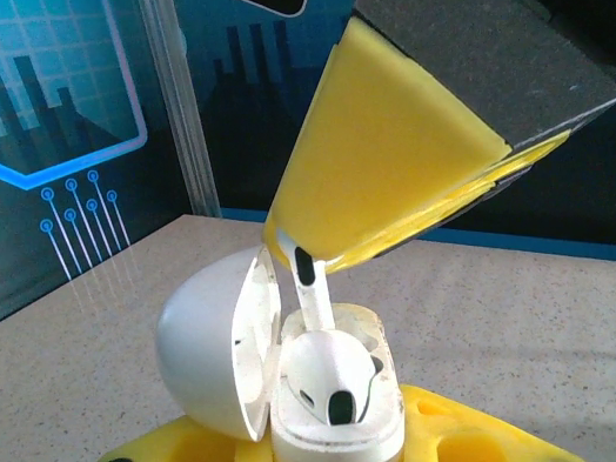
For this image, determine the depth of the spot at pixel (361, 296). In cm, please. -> 52.9 centimeters
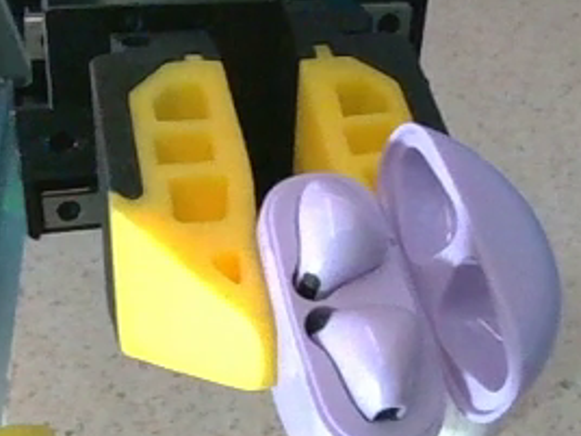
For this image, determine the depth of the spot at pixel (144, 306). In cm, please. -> 14.9 centimeters
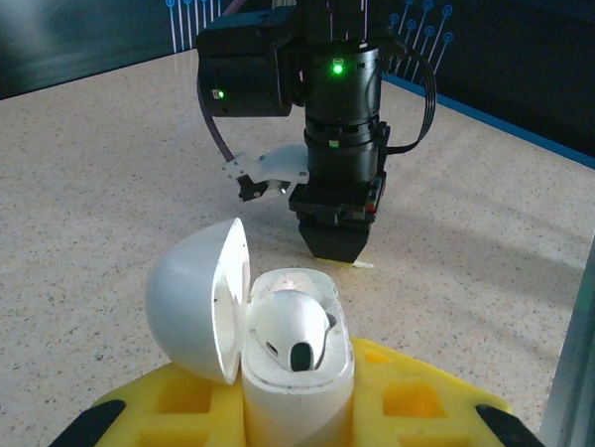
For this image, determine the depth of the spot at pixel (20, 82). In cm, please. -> 52.8 centimeters
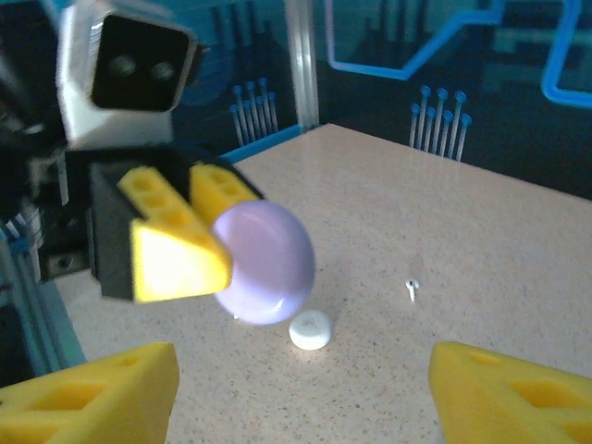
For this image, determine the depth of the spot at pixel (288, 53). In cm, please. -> 89.7 centimeters
